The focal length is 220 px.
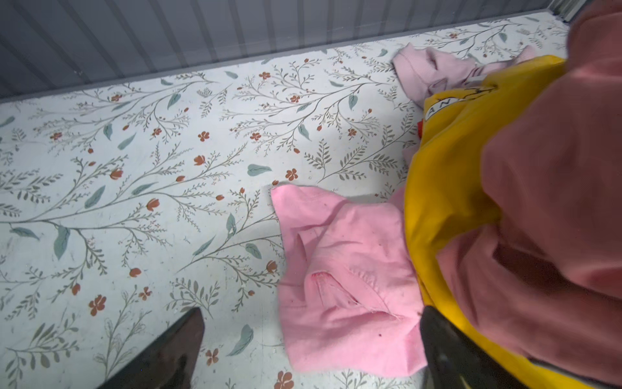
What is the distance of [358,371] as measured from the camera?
7.57 inches

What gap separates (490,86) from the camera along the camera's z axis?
23.1 cm

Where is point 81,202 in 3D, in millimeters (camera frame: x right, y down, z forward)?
(-281, 9, 266)

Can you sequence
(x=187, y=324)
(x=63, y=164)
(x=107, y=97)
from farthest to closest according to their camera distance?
(x=107, y=97) → (x=63, y=164) → (x=187, y=324)

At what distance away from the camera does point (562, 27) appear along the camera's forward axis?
0.43 m

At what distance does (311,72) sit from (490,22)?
391 millimetres

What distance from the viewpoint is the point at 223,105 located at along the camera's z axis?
34.0 centimetres

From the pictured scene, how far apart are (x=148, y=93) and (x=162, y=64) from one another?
0.09m

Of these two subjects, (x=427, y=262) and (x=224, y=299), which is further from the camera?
(x=224, y=299)

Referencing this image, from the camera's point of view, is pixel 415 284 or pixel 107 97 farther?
pixel 107 97

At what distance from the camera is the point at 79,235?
24.8 cm

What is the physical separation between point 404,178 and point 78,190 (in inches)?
16.21

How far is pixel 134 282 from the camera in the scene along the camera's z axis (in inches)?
8.87

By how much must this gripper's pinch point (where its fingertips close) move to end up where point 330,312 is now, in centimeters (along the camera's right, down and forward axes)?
(1.7, 4.5, 9.7)

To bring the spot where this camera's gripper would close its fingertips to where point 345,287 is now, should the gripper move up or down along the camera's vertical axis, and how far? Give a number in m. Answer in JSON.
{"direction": "down", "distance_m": 0.025}

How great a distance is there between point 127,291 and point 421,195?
297 mm

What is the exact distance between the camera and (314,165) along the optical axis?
0.950 ft

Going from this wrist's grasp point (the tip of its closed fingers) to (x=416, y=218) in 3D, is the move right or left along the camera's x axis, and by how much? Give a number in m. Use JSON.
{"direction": "right", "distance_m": 0.091}

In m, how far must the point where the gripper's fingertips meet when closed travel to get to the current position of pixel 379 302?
0.11

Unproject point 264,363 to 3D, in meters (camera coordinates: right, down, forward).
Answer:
(-0.042, 0.141, 0.195)

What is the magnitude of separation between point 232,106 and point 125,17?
20.8 centimetres

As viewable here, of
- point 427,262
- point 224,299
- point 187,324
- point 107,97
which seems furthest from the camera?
point 107,97

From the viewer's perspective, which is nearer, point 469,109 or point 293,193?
point 469,109

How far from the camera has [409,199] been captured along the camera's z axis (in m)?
0.19

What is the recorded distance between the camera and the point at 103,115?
13.01 inches

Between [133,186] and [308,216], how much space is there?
0.23 meters

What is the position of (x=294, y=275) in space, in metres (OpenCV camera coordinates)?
(-0.016, 0.075, 0.217)
